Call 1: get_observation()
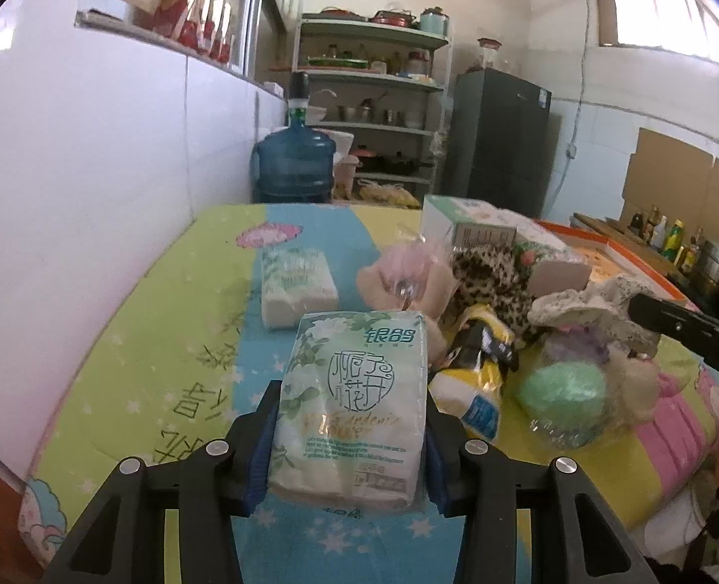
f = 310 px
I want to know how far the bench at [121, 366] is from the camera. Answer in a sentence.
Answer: The distance between the camera and the bench at [121, 366] comes out to 15.9 cm.
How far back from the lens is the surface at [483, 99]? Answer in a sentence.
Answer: The depth of the surface at [483, 99] is 156.3 cm.
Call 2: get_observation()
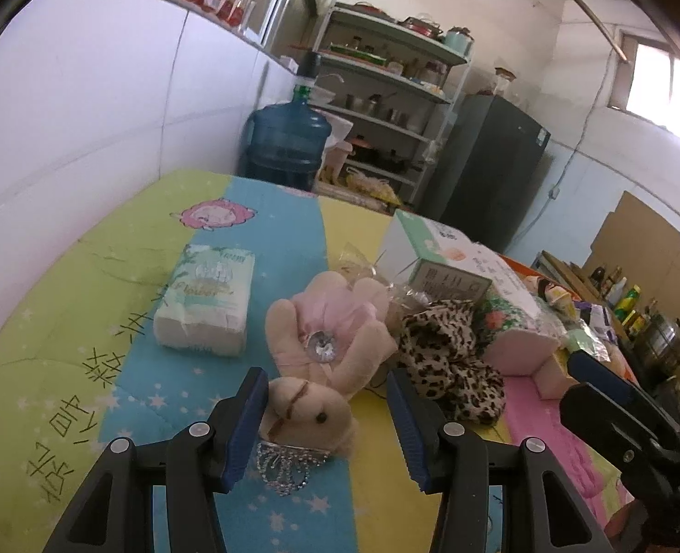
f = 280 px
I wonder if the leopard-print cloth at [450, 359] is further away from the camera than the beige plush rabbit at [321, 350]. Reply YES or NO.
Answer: YES
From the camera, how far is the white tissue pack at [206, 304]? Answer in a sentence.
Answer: Measured from the camera, the white tissue pack at [206, 304] is 14.4 cm away.
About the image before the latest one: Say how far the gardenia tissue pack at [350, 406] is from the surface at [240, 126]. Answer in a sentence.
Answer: A string stretched from the gardenia tissue pack at [350, 406] to the surface at [240, 126] would measure 81.5 cm.
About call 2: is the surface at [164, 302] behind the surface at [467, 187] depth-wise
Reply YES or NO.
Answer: NO
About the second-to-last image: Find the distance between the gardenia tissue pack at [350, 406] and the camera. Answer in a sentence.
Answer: Along the camera's viewing axis, the gardenia tissue pack at [350, 406] is 9.3 cm out.
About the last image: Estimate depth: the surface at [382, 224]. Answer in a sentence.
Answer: The distance between the lens and the surface at [382, 224] is 39.4 cm.
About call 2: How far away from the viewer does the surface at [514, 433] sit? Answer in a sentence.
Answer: Looking through the camera, the surface at [514, 433] is about 16.0 cm away.
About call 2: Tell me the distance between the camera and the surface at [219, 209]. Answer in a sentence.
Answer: Measured from the camera, the surface at [219, 209] is 29.1 cm away.
